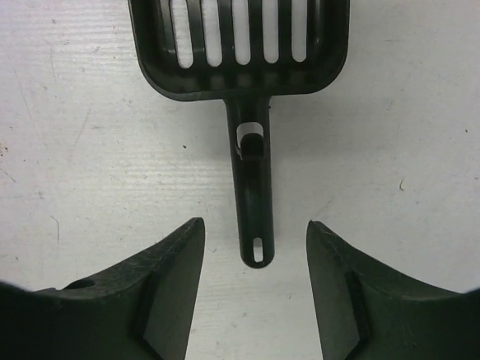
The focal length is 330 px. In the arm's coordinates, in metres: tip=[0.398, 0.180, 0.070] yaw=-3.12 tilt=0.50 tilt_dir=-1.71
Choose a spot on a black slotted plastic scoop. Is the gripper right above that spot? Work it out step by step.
Black slotted plastic scoop: at (249, 188)
Where the gripper would land: (249, 190)
Offset right in the picture ≈ 0.000 m
Offset up in the picture ≈ 0.001 m
Picture right, in the arm's axes = (cos(yaw), sin(yaw)) = (cos(-3.12), sin(-3.12)) = (-1.000, -0.022)
Picture up, in the arm's axes = (-sin(yaw), cos(yaw)) = (0.022, -1.000)
Move = offset right * picture right + offset up * picture up = 0.000 * (-1.000, -0.022) + 0.001 * (0.022, -1.000) = (0.000, -0.001) m
Goal = tip + move = (0.398, 0.180) + (0.000, -0.001) = (0.398, 0.179) m
Length of the move = sqrt(0.000^2 + (-0.001)^2) = 0.001 m
Lined up (within 0.02 m)? 0.001 < 0.02, so yes
